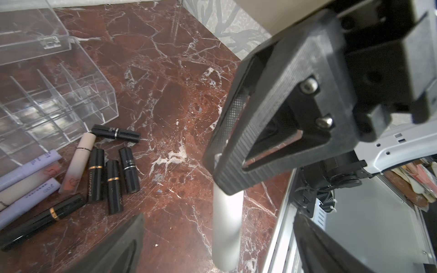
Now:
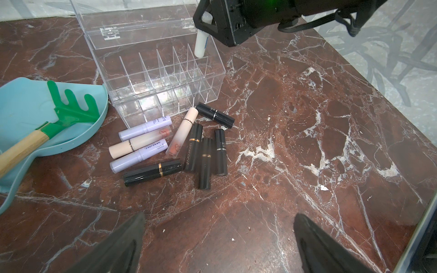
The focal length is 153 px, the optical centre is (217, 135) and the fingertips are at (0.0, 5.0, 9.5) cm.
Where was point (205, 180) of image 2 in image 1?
[115, 204]
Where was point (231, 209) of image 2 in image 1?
[151, 218]
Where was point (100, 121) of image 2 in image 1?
out of view
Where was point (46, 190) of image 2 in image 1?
out of view
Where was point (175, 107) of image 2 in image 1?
[62, 137]
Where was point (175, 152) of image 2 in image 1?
[72, 187]
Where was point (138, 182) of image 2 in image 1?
[26, 238]
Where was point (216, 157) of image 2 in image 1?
[125, 177]
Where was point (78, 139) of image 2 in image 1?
out of view
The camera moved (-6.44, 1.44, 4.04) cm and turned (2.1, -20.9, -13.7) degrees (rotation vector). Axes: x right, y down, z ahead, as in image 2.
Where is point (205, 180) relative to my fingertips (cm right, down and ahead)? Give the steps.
In image 1: (115, 204)
Lens distortion: small
Corrected for the turn = (115, 204) rotated by (-2.1, 20.9, 13.7) degrees = (170, 183)
Parallax in x = 170 − 205 = -35 px
Pixels from centre = 170 − 217 = -47 px
Depth = (focal length × move right − pixels from centre × move ahead) / parallax = (153 × (-6.44) − (-47) × 4.04) / (-35) = (-985.32 − (-189.88)) / (-35) = -795.44 / (-35) = 22.7 cm
Right of the camera ≈ -1.8 cm
Down from the camera ≈ 6.2 cm
From the fingertips = (right, down, depth) − fingertips = (-1.8, 6.2, 22.7) − (0.0, 5.0, 9.5) = (-1.8, 1.2, 13.2) cm
Would the fingertips close on that exact spot? no
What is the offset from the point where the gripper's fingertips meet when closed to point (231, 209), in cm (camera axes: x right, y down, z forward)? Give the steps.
In image 1: (151, 218)
Lens distortion: small
Corrected for the turn = (151, 218) rotated by (-2.1, 20.9, 13.7) degrees = (193, 206)
Parallax in x = 193 − 231 = -38 px
Pixels from centre = 193 − 217 = -24 px
Depth = (focal length × move right − pixels from centre × move ahead) / parallax = (153 × (-6.44) − (-24) × 4.04) / (-38) = (-985.32 − (-96.96)) / (-38) = -888.36 / (-38) = 23.4 cm
Right of the camera ≈ 2.2 cm
Down from the camera ≈ 10.5 cm
From the fingertips = (right, down, depth) − fingertips = (2.2, 10.5, 23.4) − (0.0, 5.0, 9.5) = (2.2, 5.5, 13.9) cm
Would the fingertips close on that exact spot? no
